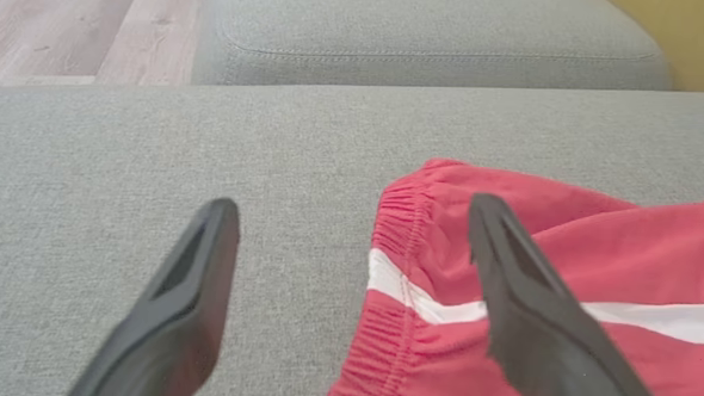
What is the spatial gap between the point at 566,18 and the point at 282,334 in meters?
0.591

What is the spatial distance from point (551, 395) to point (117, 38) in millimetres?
1520

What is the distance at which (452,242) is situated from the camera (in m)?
0.220

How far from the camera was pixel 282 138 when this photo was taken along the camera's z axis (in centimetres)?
37.6

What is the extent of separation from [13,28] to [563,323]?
1663mm

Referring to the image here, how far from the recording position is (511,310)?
84 millimetres

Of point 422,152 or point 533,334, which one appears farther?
point 422,152

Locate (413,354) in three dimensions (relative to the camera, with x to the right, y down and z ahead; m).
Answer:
(0.018, 0.047, 0.177)

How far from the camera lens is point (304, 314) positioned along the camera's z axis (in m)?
0.258

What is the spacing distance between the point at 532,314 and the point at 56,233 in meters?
0.275

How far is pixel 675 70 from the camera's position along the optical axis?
741mm

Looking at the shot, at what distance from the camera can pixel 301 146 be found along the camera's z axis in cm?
36.8

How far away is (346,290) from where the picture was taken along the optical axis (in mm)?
270

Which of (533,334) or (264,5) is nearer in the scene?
(533,334)

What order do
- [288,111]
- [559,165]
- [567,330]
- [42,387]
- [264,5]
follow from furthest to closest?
[264,5] > [288,111] > [559,165] > [42,387] > [567,330]

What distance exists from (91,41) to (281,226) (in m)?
1.297

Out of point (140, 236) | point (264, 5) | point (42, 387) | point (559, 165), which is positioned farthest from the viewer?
point (264, 5)

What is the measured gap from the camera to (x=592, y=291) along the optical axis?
223 millimetres

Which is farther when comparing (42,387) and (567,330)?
(42,387)

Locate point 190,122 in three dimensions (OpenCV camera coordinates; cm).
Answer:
(-11.0, -5.2, 39.5)

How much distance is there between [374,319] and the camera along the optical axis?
185 mm

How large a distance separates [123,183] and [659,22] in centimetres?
73.0

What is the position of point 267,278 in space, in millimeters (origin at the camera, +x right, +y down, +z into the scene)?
(-39, 37, 273)
